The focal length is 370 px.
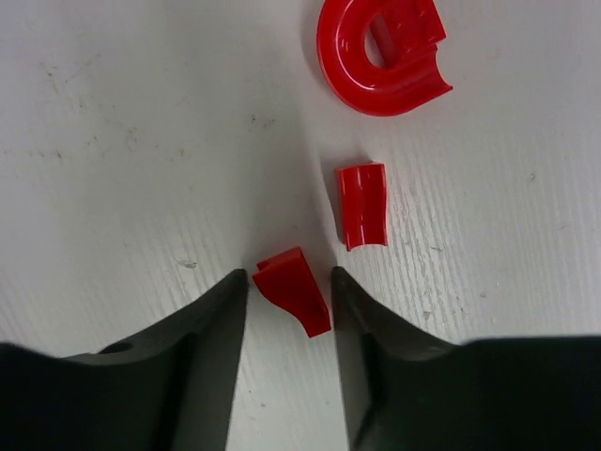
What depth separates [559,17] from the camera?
131mm

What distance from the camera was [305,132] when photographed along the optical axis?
13.9 centimetres

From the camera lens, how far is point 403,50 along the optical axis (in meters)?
0.118

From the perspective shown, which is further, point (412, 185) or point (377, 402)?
point (412, 185)

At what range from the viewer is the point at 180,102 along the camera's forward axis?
5.39 inches

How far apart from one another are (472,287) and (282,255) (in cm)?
8.0

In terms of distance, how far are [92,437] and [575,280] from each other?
175 mm

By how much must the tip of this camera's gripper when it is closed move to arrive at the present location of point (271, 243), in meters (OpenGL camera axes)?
(-0.007, 0.013, 0.000)

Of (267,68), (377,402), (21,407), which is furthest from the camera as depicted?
(267,68)

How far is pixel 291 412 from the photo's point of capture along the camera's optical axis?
166mm

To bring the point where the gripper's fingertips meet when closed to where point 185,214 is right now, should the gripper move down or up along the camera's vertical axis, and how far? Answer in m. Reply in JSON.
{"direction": "up", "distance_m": 0.025}

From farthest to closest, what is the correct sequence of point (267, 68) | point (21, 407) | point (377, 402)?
1. point (267, 68)
2. point (377, 402)
3. point (21, 407)

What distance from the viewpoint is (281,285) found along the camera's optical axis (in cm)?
13.9

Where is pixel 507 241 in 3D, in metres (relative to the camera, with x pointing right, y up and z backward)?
(0.083, -0.005, -0.148)

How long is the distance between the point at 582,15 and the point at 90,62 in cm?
17.7

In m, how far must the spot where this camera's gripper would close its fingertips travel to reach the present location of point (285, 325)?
0.023

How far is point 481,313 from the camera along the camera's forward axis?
0.155 metres

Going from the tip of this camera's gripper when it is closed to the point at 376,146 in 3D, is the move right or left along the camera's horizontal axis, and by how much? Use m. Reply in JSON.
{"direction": "right", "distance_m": 0.033}

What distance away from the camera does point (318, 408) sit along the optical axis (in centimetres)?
16.5

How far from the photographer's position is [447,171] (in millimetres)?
142

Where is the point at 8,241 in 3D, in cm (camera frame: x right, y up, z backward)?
(-11.9, -0.6, -14.9)

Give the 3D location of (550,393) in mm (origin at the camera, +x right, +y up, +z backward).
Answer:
(21, -14, -31)

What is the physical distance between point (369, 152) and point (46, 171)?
0.125 metres

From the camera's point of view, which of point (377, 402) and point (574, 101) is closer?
point (377, 402)

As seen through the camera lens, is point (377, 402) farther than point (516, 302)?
No

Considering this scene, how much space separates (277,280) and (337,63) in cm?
7.8

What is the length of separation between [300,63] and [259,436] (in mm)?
160
